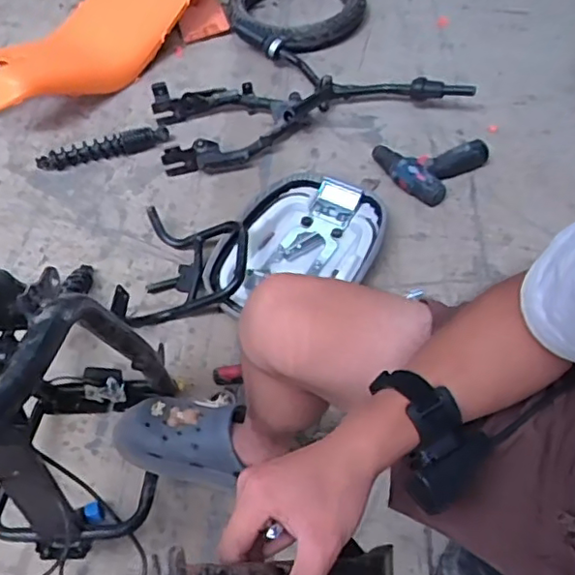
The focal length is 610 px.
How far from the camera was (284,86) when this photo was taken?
1.480m

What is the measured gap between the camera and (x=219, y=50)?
1.632 meters

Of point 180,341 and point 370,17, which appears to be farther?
point 370,17

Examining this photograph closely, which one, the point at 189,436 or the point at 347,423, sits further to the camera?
the point at 189,436

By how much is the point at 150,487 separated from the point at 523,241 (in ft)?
2.639

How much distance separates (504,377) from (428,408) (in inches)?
2.72

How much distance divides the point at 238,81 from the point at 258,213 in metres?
0.480

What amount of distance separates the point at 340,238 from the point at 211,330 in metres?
0.314

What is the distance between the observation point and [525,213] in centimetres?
120.2

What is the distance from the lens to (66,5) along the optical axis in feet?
6.176

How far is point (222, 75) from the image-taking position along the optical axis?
1574 mm

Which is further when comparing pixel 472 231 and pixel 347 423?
pixel 472 231

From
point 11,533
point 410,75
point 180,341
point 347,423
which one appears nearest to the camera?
point 347,423

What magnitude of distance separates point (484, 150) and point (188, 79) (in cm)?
75.8

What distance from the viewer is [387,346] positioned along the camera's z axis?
498 millimetres

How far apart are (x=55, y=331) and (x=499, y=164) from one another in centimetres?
104.5

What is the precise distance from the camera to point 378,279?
1.138 metres

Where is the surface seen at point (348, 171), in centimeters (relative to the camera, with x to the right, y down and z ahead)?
(13.4, -25.3, 132.6)

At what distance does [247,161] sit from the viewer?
4.351 feet

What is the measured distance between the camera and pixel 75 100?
151.0 cm

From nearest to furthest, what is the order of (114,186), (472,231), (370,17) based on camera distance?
(472,231), (114,186), (370,17)

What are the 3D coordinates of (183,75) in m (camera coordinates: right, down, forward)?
(-0.267, -0.546, 1.558)

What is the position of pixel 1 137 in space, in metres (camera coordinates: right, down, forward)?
(-0.687, -0.359, 1.456)
